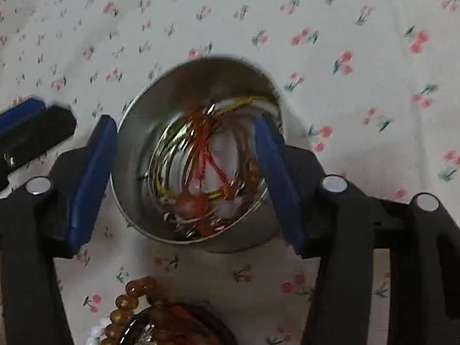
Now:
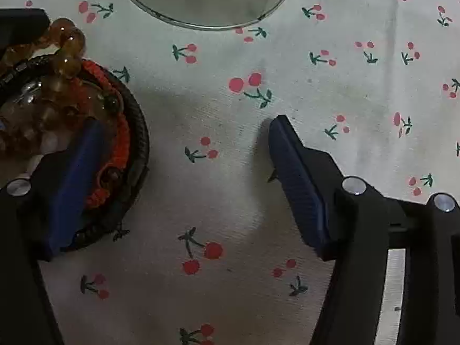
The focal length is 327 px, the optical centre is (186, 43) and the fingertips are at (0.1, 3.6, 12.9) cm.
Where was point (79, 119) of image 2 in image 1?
[186, 341]
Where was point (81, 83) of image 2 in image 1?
[177, 321]
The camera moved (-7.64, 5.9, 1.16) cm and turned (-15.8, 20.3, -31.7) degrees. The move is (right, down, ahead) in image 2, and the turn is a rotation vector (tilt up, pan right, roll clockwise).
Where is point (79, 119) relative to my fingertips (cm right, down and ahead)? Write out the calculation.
Same point in image 1: (186, 341)
Lens distortion: too large to triangulate
Estimated depth ≈ 11.6 cm
Right of the camera ≈ -4.0 cm
Down from the camera ≈ 2.9 cm
From the fingertips = (right, down, depth) − fingertips = (-4.0, 2.9, 11.6) − (0.1, 3.6, 12.9) = (-4.1, -0.7, -1.3) cm
Would the fingertips close on that exact spot? maybe
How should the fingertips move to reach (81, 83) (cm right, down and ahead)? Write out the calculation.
Same point in image 1: (177, 321)
Lens distortion: too large to triangulate
Estimated depth ≈ 12.4 cm
Right of the camera = (x − centre x) × depth ÷ focal length = (81 − 186) × 12.4 ÷ 327 = -4.0 cm
Down from the camera = (y − centre y) × depth ÷ focal length = (83 − 43) × 12.4 ÷ 327 = 1.5 cm
From the fingertips = (right, down, depth) − fingertips = (-4.0, 1.5, 12.4) − (0.1, 3.6, 12.9) = (-4.1, -2.1, -0.5) cm
Would the fingertips close on that exact spot? no
